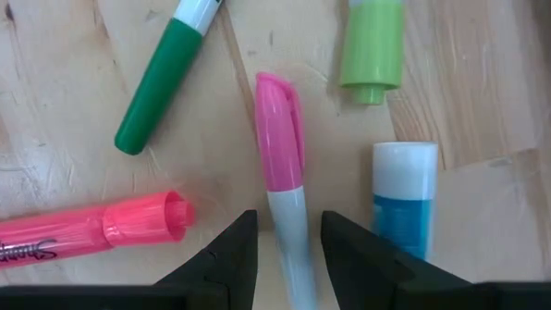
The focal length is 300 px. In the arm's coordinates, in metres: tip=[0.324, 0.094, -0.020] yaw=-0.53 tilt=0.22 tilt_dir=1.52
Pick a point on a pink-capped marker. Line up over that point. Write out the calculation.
Pink-capped marker: at (280, 185)
Spot straight below the gripper: (290, 219)
Error right in the picture ≈ -0.003 m
Error up in the picture ≈ 0.017 m
Picture right, in the arm's axes = (cos(yaw), sin(yaw)) = (cos(-0.53), sin(-0.53)) = (0.863, -0.506)
Picture up, in the arm's axes = (-sin(yaw), cos(yaw)) = (0.506, 0.863)
Move = error right * picture right + error up * picture up = -0.003 * (0.863, -0.506) + 0.017 * (0.506, 0.863) = (0.006, 0.016) m
Target = tip + move = (0.324, 0.094) + (0.006, 0.016) = (0.330, 0.110) m
Length of the move = sqrt(0.006^2 + 0.016^2) = 0.017 m
Lined up to begin with (within 0.02 m)? 0.017 < 0.02, so yes
